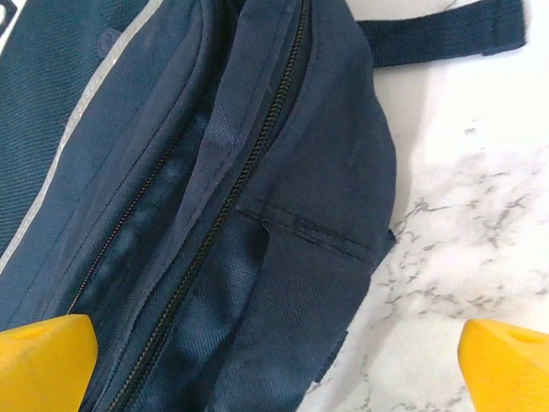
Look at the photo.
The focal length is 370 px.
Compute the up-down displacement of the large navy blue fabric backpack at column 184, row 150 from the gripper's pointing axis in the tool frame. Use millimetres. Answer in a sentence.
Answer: In the gripper frame, the vertical correction needed to align with the large navy blue fabric backpack is 24 mm up.
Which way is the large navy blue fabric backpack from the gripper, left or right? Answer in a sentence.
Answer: Measured against the claw, the large navy blue fabric backpack lies left.
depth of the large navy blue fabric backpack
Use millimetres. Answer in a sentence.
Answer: The distance between the lens and the large navy blue fabric backpack is 152 mm.
